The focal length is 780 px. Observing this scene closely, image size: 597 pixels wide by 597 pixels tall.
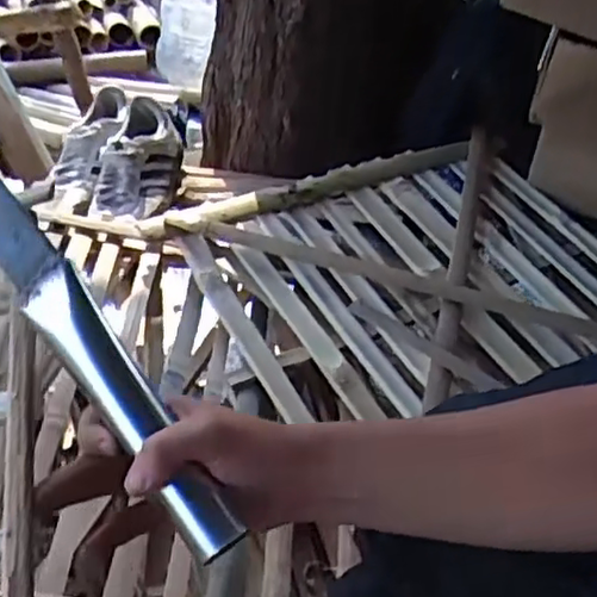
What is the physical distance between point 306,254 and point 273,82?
1.029 ft

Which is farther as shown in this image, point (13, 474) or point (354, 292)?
point (354, 292)

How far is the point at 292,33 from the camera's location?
1006 mm

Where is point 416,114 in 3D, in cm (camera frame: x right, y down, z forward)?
(17.1, -26.5, 114.7)

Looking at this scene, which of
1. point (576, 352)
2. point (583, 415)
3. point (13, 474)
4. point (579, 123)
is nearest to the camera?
point (13, 474)

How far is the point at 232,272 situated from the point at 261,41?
35.3 centimetres

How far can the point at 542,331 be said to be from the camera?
815mm

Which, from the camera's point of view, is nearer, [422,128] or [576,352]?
[576,352]

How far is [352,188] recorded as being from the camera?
96.9 cm

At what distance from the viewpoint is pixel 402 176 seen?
3.242 ft

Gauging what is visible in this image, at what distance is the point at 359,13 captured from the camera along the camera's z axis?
104.4 cm

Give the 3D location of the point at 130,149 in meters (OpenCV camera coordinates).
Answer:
(-0.223, -0.197, 1.043)

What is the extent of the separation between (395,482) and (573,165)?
2.324 ft

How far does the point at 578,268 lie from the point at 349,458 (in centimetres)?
60.0

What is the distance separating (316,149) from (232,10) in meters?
0.233

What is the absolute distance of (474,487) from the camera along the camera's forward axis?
43.2 centimetres

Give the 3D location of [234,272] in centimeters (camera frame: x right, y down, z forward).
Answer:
(-7.1, -2.9, 86.2)

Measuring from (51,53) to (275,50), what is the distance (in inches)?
74.64

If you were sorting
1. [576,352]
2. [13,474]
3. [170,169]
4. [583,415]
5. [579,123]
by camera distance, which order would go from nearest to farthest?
[13,474] → [583,415] → [576,352] → [579,123] → [170,169]

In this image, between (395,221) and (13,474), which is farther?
(395,221)

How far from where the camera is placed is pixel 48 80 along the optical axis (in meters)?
2.690

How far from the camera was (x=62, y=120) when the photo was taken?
8.672 feet

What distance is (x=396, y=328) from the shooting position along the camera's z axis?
0.791m
